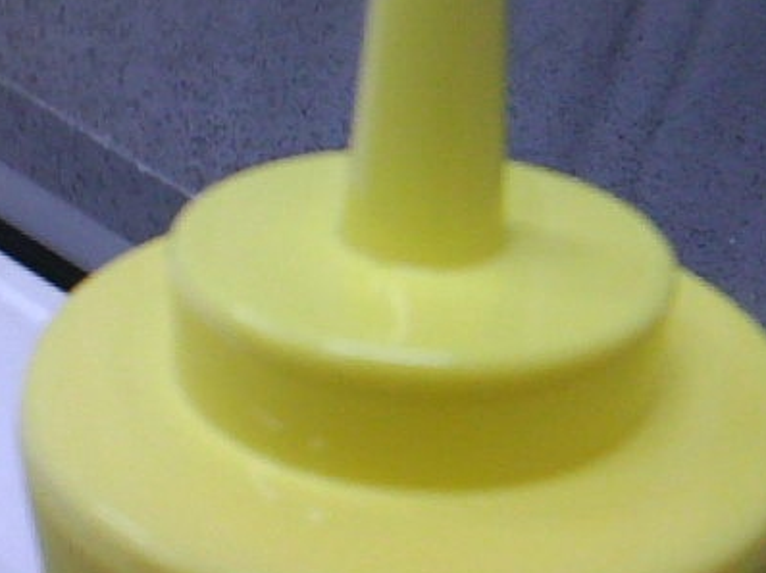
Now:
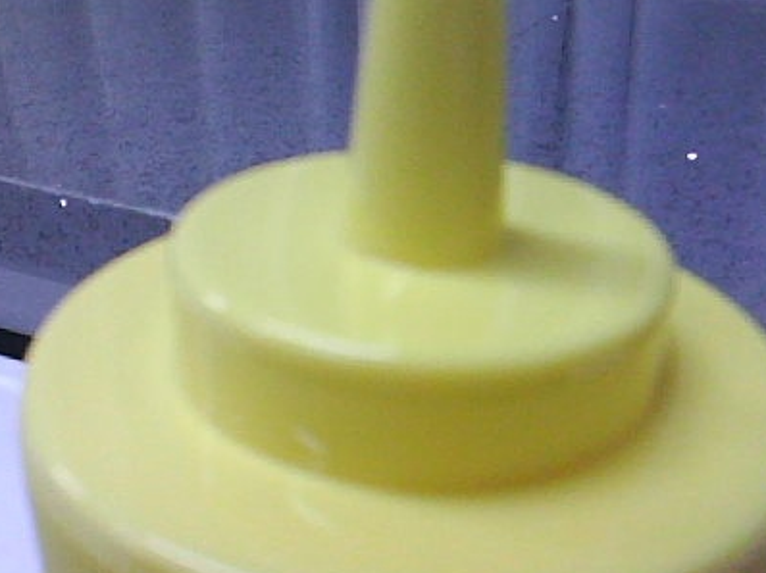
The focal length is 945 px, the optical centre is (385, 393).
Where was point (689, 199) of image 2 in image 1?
hidden
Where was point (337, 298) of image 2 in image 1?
moved
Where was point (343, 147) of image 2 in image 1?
hidden
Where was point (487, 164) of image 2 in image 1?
moved
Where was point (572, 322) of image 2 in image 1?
moved
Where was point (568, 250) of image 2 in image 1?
moved
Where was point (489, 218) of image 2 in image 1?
moved
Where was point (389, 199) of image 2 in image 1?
moved
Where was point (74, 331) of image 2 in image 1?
moved
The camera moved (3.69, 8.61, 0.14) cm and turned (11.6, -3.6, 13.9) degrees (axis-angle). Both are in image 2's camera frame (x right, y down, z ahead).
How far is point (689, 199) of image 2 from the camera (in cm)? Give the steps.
Same point in image 1: hidden, so can't triangulate
Depth by eye ≈ 38.9 cm
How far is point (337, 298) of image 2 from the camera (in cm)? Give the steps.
Same point in image 1: it moved, so can't triangulate
Depth by eye ≈ 6.3 cm
